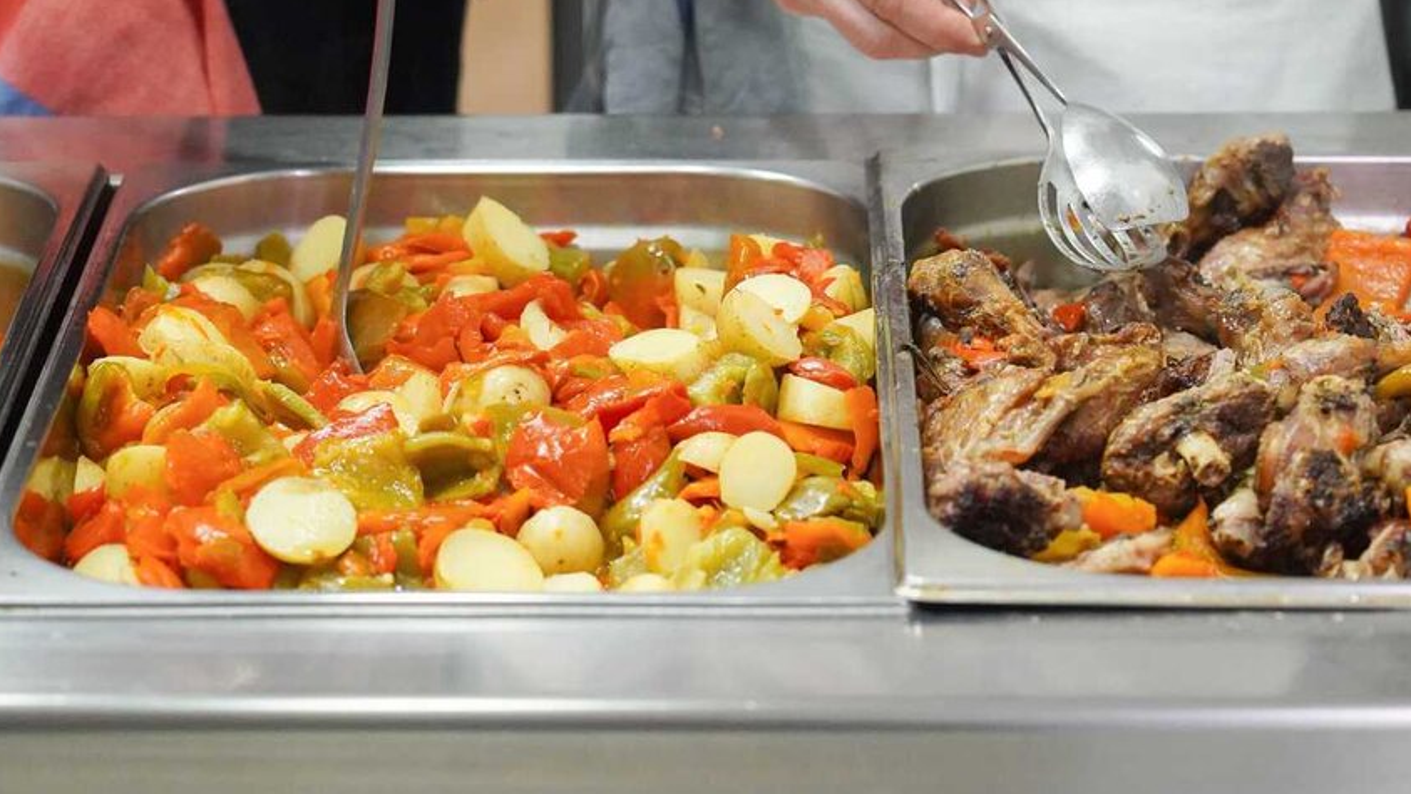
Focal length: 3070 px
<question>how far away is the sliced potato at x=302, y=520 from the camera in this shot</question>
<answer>116.2 cm</answer>
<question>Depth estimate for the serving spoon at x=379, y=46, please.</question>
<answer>127.1 cm</answer>
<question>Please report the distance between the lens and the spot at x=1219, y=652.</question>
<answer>107.7 cm</answer>
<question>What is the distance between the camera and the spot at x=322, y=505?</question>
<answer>117.1 cm</answer>
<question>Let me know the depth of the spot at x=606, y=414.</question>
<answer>125.7 cm</answer>
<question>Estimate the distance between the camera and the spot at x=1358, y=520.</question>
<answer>115.9 cm</answer>
